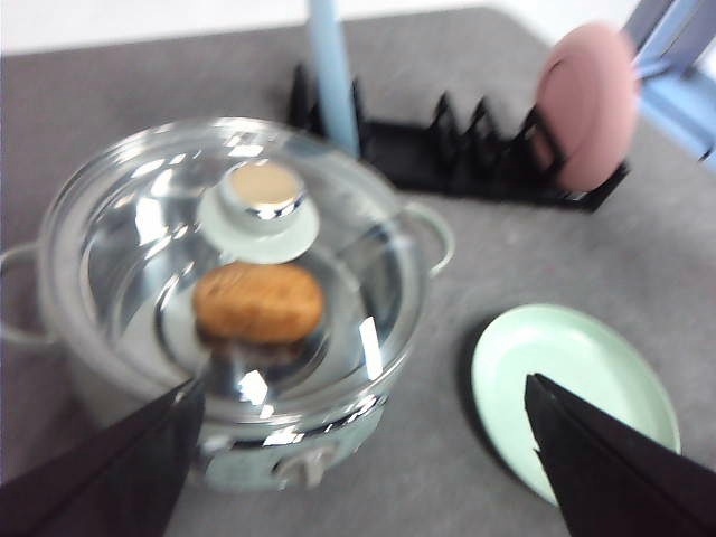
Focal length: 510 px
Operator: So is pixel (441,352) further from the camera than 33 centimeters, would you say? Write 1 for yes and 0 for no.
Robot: 1
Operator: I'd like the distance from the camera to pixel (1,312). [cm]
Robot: about 40.7 centimeters
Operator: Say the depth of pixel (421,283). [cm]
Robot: about 35.9 centimeters
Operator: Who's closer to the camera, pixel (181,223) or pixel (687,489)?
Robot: pixel (687,489)
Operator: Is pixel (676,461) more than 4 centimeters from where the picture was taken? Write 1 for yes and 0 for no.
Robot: 1
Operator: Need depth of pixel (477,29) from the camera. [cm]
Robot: about 94.7 centimeters
